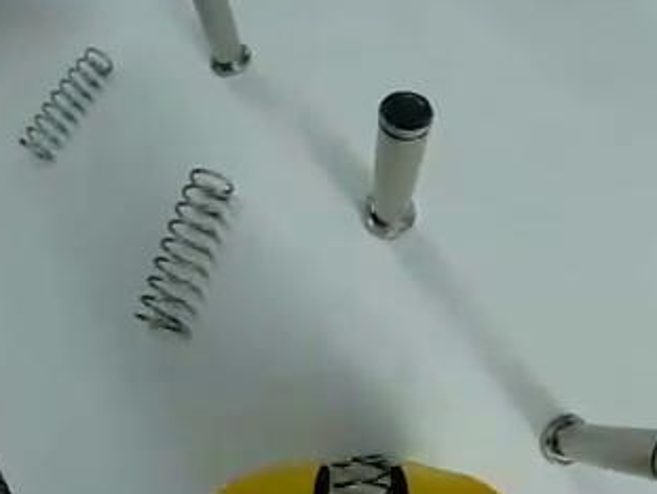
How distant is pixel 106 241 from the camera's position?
14.7 centimetres

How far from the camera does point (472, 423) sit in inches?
4.77

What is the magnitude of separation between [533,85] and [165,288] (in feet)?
0.522

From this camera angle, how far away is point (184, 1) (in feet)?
0.616

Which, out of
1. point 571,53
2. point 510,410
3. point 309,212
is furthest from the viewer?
point 571,53

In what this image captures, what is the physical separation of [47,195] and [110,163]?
3.1 cm

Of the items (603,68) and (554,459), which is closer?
(554,459)

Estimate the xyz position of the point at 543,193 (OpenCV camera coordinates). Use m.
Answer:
(0.076, -0.020, 0.145)

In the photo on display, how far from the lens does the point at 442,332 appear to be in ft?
0.429

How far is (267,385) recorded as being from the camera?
12.8 cm

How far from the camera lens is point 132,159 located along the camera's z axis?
0.157 m

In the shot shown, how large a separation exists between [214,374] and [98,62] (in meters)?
0.152

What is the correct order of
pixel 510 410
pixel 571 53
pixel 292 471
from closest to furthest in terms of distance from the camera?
pixel 292 471 → pixel 510 410 → pixel 571 53

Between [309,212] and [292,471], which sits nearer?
[292,471]

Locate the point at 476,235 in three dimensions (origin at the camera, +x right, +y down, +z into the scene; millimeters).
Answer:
(48, -4, 140)

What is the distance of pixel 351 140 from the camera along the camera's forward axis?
0.155 meters

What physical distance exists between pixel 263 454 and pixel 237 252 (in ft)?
0.210

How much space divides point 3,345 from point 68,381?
0.121ft

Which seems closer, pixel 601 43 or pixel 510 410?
pixel 510 410

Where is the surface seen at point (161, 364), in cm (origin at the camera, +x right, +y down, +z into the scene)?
(-5.3, 3.6, 13.2)

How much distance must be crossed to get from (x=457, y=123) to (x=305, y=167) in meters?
0.058

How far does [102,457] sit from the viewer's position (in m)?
0.122

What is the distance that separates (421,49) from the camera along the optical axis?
168mm
